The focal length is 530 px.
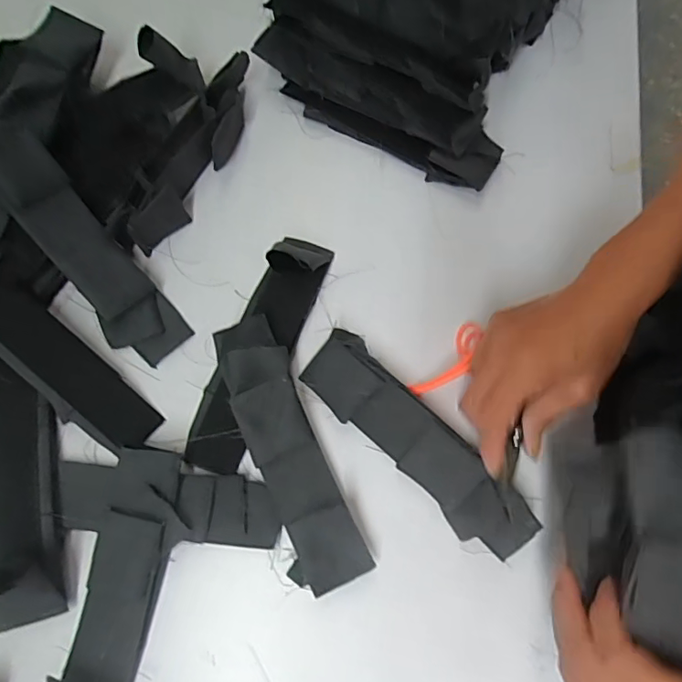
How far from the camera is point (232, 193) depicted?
1.556 feet

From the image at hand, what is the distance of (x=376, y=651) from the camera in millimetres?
369

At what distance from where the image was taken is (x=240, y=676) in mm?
364

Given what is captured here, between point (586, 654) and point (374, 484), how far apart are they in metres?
0.17

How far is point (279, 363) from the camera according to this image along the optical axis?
0.39 meters

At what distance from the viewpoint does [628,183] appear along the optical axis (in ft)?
1.53

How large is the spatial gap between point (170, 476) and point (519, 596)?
25.9cm

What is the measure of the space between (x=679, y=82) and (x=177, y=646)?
165.2cm

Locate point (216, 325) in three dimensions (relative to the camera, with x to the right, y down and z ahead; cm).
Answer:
(-10.2, -1.2, 43.3)

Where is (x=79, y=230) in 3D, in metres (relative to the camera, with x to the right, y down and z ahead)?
(-0.200, -0.084, 0.405)

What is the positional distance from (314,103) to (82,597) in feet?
1.42

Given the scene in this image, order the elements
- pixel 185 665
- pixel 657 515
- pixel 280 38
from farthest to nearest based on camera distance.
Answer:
1. pixel 280 38
2. pixel 185 665
3. pixel 657 515

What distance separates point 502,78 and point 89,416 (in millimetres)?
458

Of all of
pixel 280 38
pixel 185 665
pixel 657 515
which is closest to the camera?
pixel 657 515

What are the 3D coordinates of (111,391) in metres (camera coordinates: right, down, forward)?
(-0.178, 0.039, 0.411)

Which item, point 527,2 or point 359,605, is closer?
point 359,605

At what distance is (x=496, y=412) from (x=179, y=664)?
276 millimetres

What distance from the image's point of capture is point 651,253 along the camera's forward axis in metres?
0.30

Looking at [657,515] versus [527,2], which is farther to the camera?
[527,2]

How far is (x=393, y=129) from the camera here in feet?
1.51

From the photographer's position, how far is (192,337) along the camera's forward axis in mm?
428

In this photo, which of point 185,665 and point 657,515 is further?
point 185,665

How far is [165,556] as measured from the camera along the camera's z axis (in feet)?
1.21
